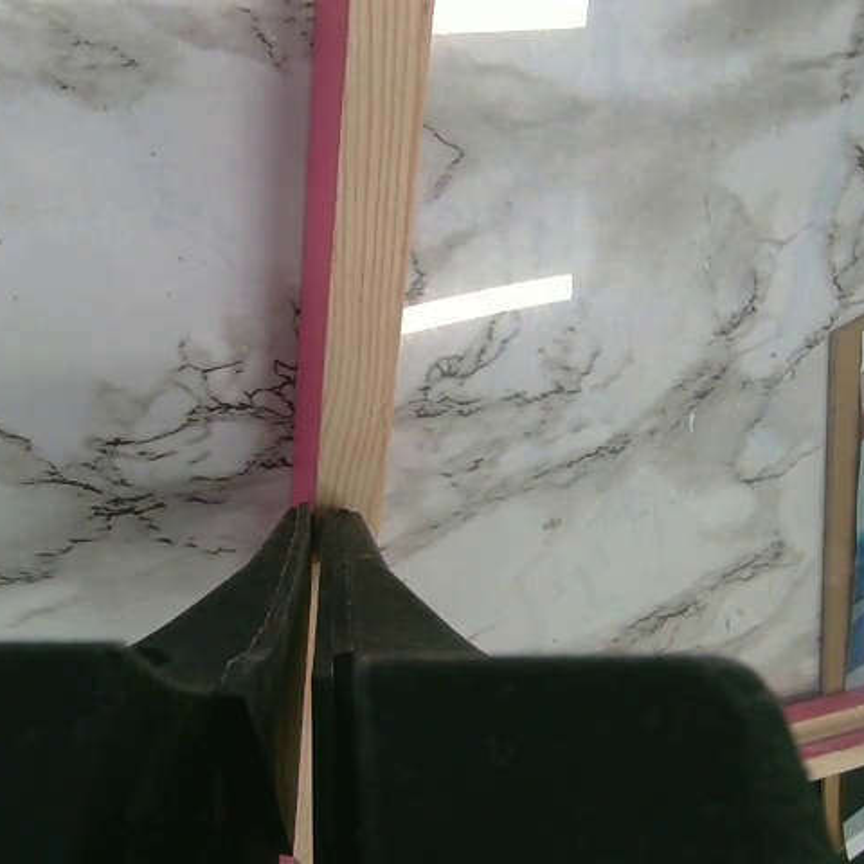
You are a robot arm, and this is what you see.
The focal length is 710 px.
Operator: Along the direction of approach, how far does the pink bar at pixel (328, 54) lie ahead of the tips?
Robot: Around 5.6 cm.
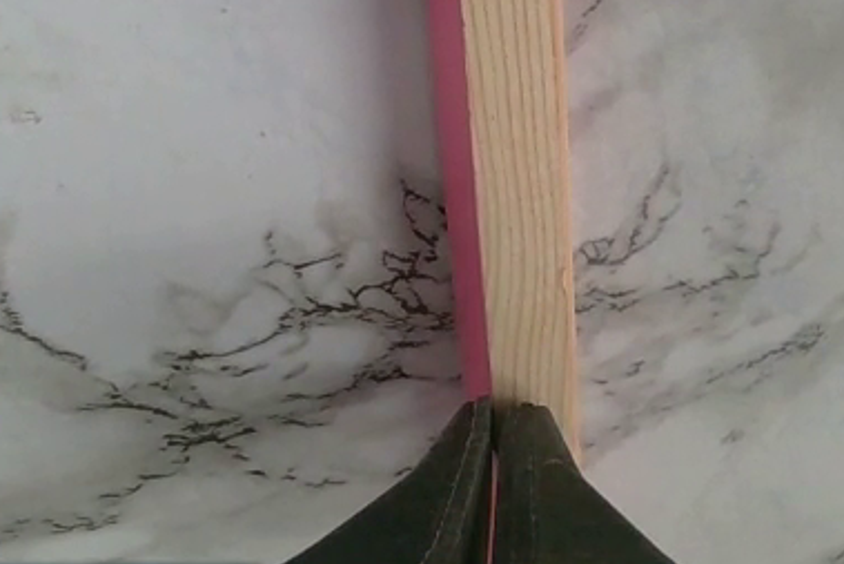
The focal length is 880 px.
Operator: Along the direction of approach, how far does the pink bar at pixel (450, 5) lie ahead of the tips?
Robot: Around 4.4 cm.
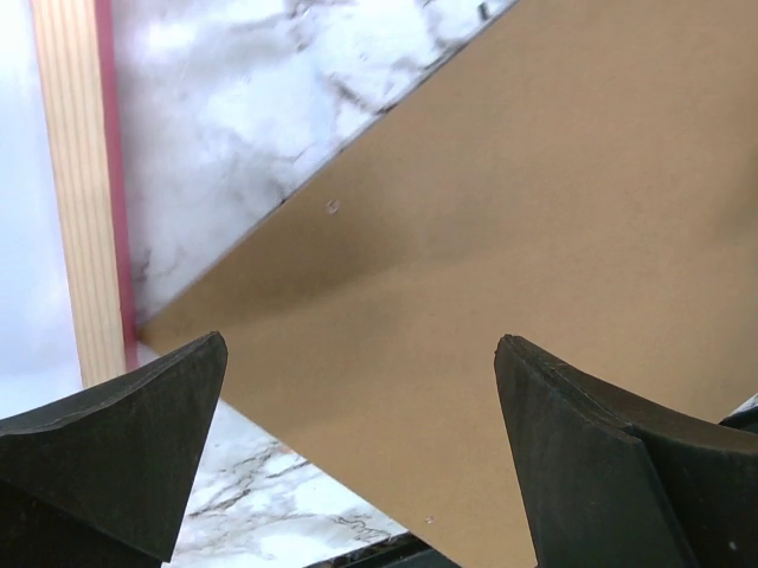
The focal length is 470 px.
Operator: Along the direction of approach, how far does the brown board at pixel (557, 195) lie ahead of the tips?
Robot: Around 8.2 cm.
